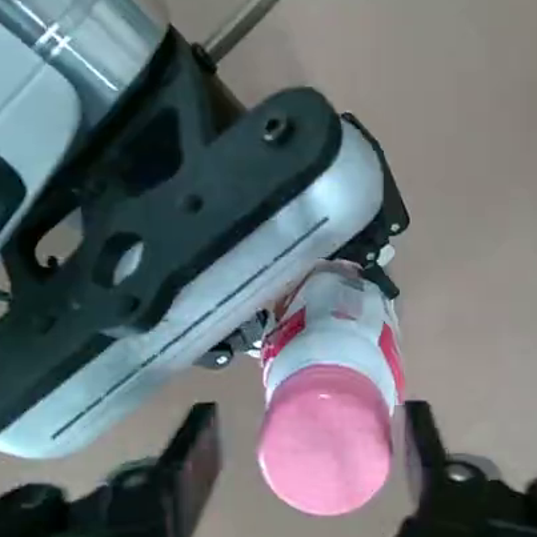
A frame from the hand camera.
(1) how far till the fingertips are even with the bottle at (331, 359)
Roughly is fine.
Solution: 12 mm
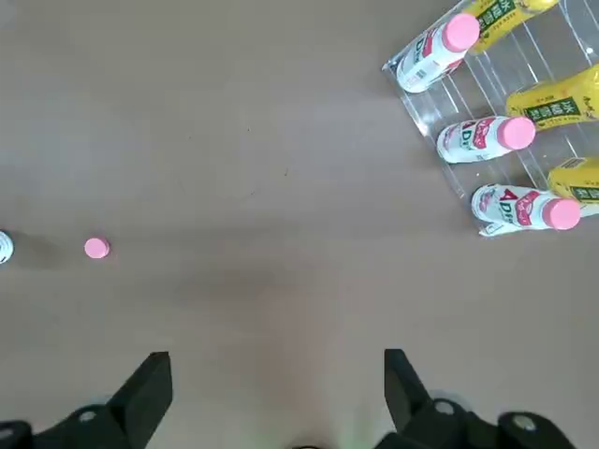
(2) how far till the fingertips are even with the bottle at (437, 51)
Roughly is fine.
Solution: 329 mm
